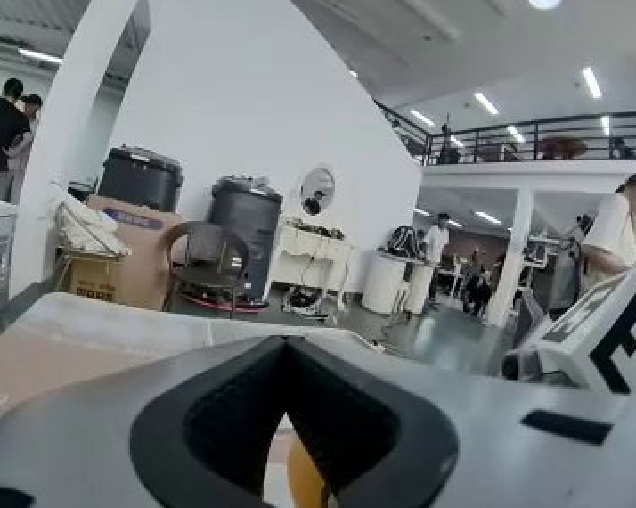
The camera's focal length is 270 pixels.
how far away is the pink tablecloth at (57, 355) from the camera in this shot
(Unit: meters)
0.229 meters
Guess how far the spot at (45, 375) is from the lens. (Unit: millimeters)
195 millimeters
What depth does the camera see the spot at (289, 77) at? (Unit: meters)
2.470 meters
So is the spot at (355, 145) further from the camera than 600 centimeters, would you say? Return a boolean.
false
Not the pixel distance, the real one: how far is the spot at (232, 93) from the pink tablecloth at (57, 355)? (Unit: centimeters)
266.3 centimeters
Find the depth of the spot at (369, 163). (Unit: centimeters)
325.3 centimeters
